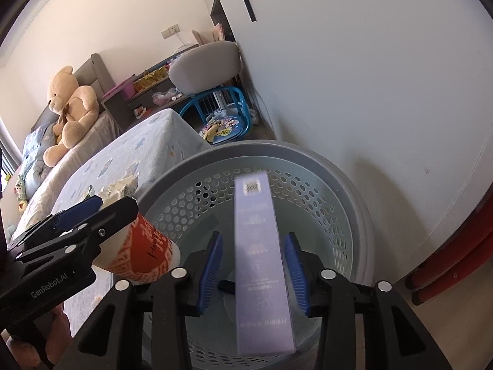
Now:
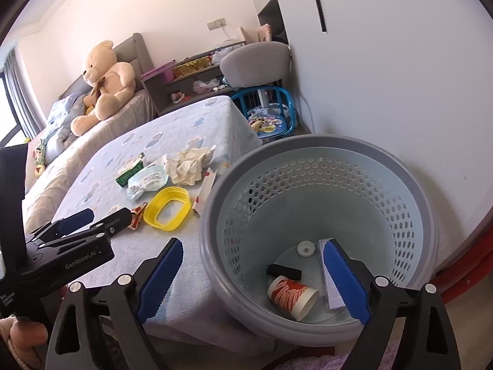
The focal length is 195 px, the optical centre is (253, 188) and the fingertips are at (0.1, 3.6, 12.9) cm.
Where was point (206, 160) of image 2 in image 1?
[130, 190]
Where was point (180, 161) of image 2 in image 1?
[110, 194]
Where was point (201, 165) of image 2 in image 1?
[125, 195]
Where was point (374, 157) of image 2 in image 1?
[295, 160]
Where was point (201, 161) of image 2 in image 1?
[123, 192]
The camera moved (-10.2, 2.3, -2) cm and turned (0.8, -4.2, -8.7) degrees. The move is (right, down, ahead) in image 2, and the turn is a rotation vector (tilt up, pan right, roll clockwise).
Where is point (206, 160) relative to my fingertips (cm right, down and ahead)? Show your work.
In image 1: (130, 190)
Lens distortion: too large to triangulate
Estimated depth ≈ 30.3 cm
Right of the camera ≈ -7.5 cm
Down from the camera ≈ -4.4 cm
From the fingertips = (right, down, depth) − fingertips = (-7.5, -4.4, 30.3) − (0.1, 3.6, 12.9) = (-7.6, -8.0, 17.4) cm
Between the fingers? no
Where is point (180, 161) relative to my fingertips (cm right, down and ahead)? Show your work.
In image 1: (110, 194)
Lens distortion: too large to triangulate
Estimated depth ≈ 29.8 cm
Right of the camera ≈ -11.9 cm
Down from the camera ≈ -4.3 cm
From the fingertips = (right, down, depth) − fingertips = (-11.9, -4.3, 29.8) − (0.1, 3.6, 12.9) = (-12.0, -7.9, 16.9) cm
Between the fingers? no
